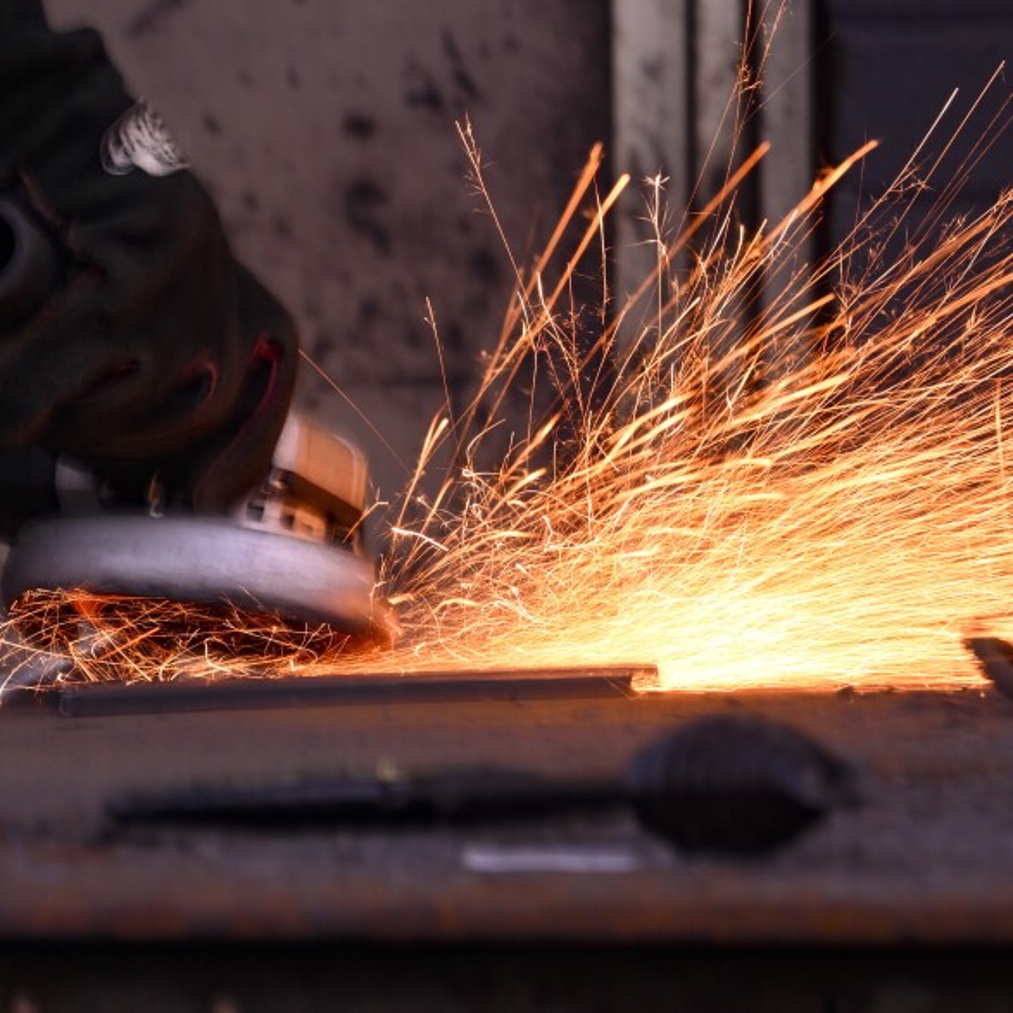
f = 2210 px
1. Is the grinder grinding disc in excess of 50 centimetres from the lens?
yes
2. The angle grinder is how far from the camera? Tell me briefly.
Somewhere near 76.8 centimetres.
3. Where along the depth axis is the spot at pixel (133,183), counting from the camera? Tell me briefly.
It's 68.2 centimetres away.
